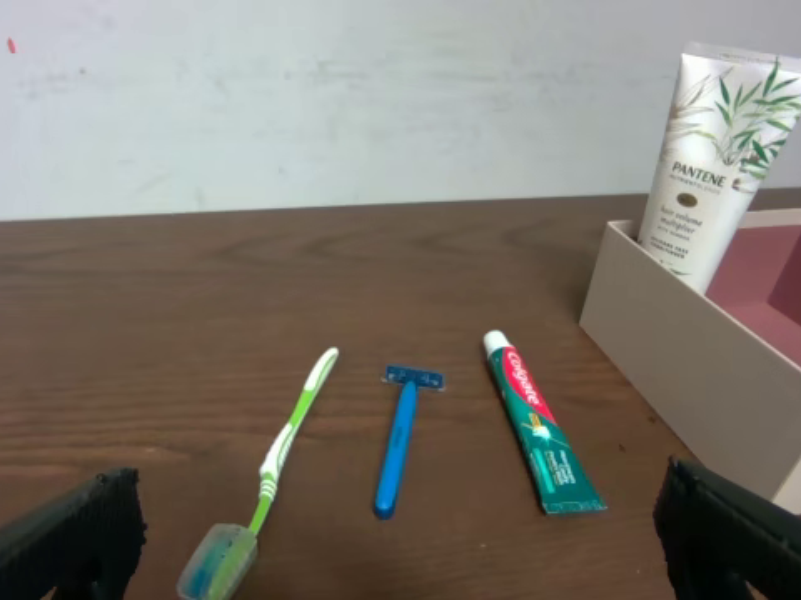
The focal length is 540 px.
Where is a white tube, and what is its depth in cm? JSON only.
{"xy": [743, 90], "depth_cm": 29.3}
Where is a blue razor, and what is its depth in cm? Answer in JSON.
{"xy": [413, 377], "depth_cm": 36.5}
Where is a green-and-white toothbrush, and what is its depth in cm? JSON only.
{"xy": [224, 555], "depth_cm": 24.7}
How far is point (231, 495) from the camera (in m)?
0.290
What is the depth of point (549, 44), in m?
0.566
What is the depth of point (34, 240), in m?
0.525
